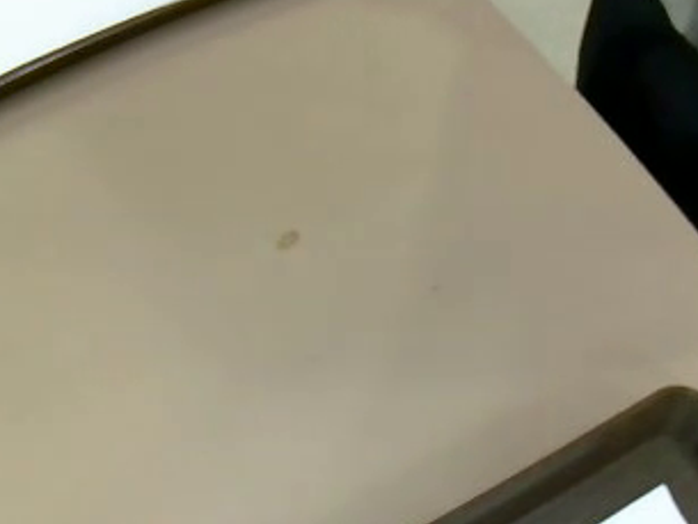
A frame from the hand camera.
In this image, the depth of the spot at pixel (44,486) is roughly 44.8 cm.
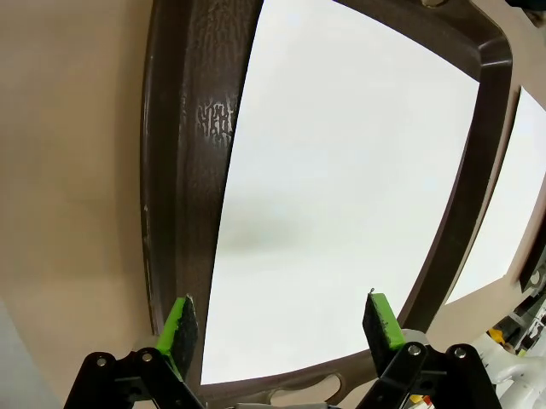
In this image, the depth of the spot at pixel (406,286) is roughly 28.7 cm.
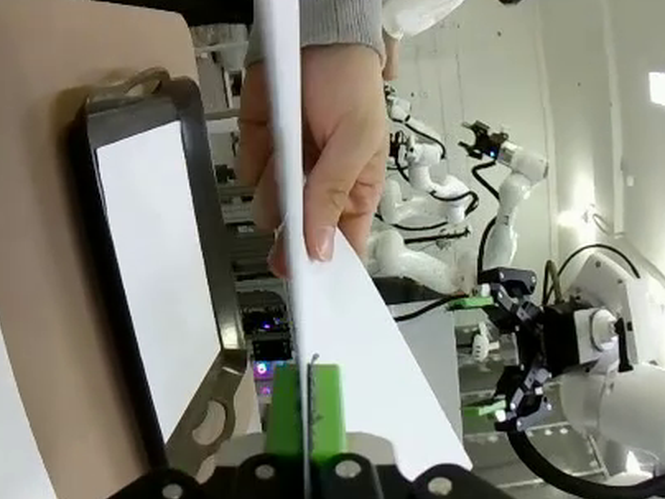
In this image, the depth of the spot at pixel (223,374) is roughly 74.9 cm.
